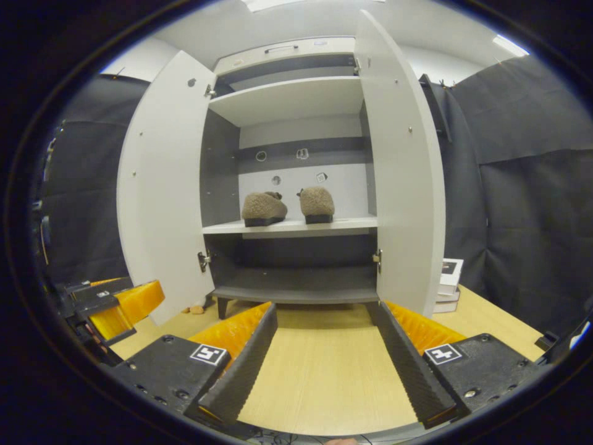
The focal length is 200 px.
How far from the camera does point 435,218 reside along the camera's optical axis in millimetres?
161

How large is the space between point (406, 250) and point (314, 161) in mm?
547

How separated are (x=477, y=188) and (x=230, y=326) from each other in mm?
1240

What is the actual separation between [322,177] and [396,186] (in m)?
0.447

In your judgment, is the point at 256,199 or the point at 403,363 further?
the point at 256,199

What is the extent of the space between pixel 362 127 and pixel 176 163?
2.008ft

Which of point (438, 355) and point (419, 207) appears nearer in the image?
point (438, 355)

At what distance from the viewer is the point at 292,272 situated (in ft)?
1.994

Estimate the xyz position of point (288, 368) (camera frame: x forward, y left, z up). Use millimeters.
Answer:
(300, 30, -335)

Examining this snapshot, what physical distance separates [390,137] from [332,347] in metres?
0.496

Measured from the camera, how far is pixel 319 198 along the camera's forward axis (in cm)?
40.0

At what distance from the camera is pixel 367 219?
42.3 cm

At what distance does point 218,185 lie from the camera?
621 mm

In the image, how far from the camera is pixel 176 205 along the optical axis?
16.21 inches

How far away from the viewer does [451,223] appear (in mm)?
812

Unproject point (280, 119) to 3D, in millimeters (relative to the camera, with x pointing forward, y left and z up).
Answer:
(692, 80, 464)

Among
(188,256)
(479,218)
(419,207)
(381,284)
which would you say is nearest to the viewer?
(419,207)

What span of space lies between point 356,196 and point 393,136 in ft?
1.407

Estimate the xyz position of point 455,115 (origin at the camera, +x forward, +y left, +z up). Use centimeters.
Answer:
(72.8, -92.7, 77.0)

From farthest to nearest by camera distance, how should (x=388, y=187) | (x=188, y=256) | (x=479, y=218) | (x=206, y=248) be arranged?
1. (x=479, y=218)
2. (x=206, y=248)
3. (x=188, y=256)
4. (x=388, y=187)

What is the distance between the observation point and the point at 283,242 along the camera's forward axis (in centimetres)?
71.2

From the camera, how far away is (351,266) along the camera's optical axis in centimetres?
60.8

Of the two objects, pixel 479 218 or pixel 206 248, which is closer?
pixel 206 248
